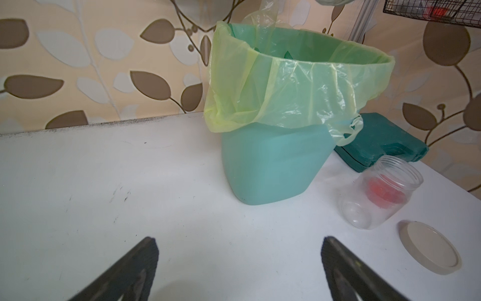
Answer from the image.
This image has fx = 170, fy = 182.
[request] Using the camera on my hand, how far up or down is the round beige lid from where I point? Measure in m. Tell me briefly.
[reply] Jog 0.192 metres down.
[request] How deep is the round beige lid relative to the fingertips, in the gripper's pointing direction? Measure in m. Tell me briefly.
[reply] It's 0.134 metres.
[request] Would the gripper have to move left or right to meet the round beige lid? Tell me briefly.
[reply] It's right for the round beige lid.
